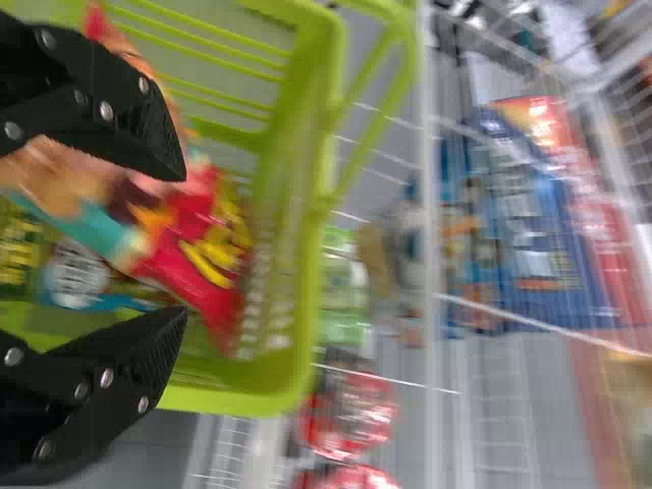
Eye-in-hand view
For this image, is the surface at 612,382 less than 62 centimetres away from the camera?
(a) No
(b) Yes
(b)
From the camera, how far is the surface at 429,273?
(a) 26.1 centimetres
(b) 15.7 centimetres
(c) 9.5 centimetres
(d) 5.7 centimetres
(a)
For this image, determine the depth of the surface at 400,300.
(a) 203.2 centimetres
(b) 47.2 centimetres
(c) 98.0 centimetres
(b)
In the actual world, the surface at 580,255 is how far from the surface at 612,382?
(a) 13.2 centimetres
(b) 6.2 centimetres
(a)
